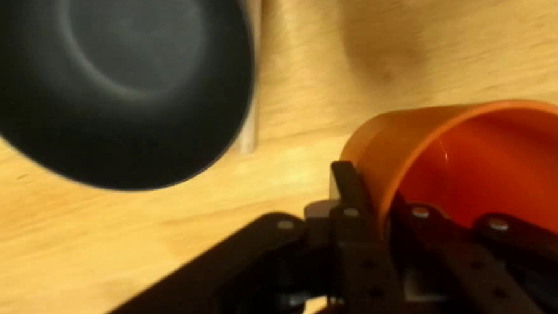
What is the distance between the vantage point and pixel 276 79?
31.5 centimetres

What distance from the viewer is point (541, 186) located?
180mm

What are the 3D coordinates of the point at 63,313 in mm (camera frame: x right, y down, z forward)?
(-210, 153, 458)

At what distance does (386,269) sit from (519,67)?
0.250 meters

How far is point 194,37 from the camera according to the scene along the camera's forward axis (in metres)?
0.306

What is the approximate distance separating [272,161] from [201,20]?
0.114 metres

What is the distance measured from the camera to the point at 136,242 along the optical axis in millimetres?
402

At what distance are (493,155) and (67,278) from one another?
0.386 meters

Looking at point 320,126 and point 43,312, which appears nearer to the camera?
point 320,126

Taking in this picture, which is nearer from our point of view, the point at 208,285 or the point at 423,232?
the point at 208,285

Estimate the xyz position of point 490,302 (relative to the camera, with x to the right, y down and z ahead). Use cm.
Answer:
(3.9, 2.7, 8.6)

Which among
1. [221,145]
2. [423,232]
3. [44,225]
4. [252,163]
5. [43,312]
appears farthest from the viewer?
[43,312]

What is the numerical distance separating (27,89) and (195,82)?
10.6cm

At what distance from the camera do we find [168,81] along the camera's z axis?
0.322m

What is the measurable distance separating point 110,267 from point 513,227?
0.377 metres

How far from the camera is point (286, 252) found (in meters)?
0.116

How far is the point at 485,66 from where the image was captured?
0.297 m

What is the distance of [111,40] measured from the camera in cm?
31.1

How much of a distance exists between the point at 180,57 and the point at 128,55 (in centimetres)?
3.6

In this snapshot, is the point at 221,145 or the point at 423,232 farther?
the point at 221,145

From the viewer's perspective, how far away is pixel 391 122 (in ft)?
0.573

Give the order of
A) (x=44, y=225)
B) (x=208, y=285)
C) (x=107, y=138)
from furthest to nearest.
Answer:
1. (x=44, y=225)
2. (x=107, y=138)
3. (x=208, y=285)

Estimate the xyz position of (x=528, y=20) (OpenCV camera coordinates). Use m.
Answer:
(0.150, -0.083, 0.280)
